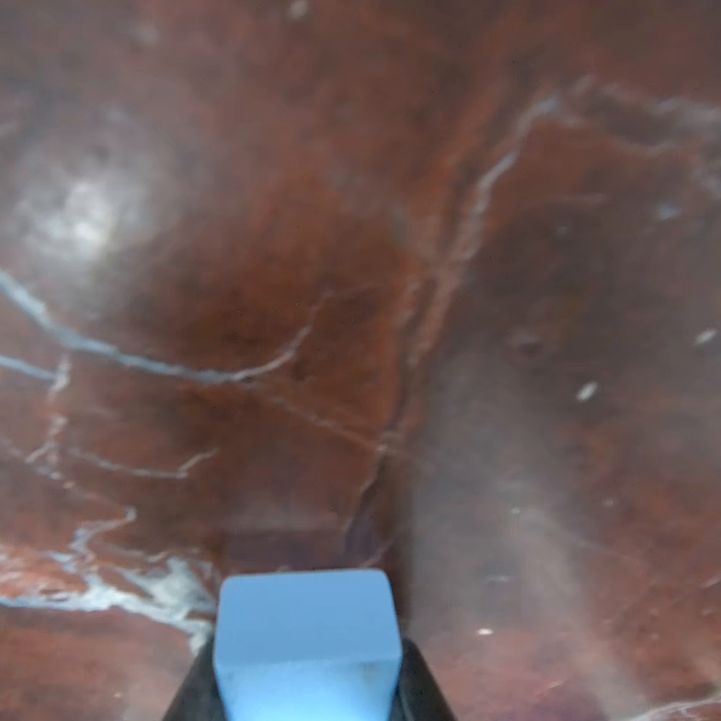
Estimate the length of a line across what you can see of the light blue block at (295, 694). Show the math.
True size ≈ 2.8 cm
Edges: (222, 699), (394, 688)
Size in the image = √((394 - 222)² + (699 - 688)²) = 172 px
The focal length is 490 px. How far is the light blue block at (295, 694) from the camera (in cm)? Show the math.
Distance = focal length · true size / size in the image = 490 · 2.8 / 172 = 8.0 cm
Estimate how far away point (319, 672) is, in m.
0.074
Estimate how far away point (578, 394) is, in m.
0.067
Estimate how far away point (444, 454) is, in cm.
7.2
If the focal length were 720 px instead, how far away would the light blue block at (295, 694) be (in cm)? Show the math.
Distance = focal length · true size / size in the image = 720 · 2.8 / 172 = 11.7 cm
